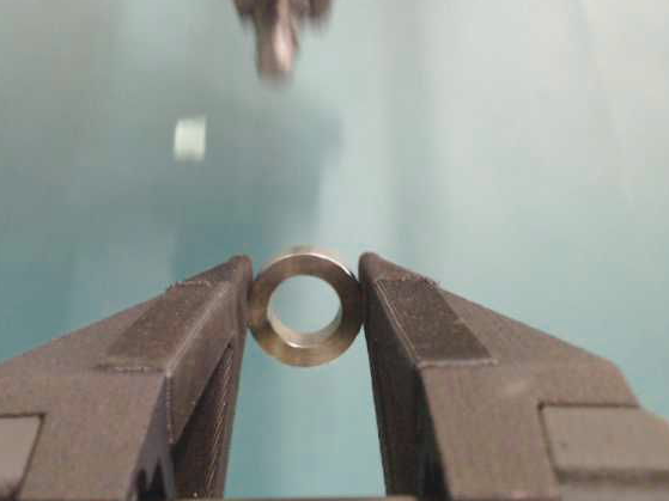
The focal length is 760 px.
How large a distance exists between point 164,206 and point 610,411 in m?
0.188

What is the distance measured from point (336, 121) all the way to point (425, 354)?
19.0cm

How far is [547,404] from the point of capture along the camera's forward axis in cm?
7.5

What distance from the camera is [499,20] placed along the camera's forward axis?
305 mm

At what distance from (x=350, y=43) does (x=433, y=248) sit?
0.288 ft

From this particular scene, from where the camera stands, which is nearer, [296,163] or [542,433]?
[542,433]

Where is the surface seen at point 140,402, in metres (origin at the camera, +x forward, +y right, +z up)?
(0.075, -0.019, -0.015)

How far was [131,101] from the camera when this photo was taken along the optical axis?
0.256m

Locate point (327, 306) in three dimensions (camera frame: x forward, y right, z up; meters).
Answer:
(0.242, -0.002, -0.018)

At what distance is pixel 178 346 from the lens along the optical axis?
0.090 metres

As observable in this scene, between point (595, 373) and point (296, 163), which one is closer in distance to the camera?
point (595, 373)

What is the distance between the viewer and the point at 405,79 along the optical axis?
0.283 m

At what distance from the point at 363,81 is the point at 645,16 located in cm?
13.3

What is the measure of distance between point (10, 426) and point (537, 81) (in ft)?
0.850

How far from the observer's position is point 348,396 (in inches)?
9.21

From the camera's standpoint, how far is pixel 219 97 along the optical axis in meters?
0.263

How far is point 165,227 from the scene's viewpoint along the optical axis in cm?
23.8

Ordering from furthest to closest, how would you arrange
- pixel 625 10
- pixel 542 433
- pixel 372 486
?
pixel 625 10 > pixel 372 486 > pixel 542 433

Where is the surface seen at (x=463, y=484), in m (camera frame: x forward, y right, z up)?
(0.065, 0.011, -0.020)

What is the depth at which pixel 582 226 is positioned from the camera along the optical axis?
26.6cm

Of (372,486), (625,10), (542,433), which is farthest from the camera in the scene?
(625,10)

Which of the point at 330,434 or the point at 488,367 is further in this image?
the point at 330,434
